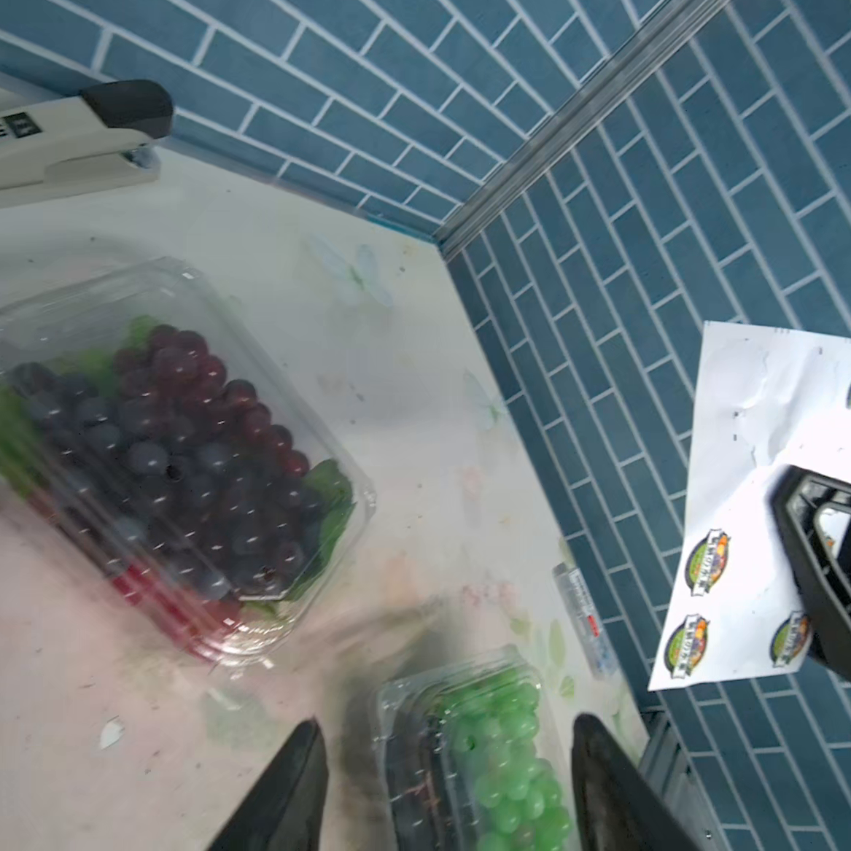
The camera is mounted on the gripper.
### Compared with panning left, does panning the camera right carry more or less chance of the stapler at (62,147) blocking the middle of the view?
less

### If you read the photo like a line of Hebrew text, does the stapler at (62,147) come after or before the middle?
after

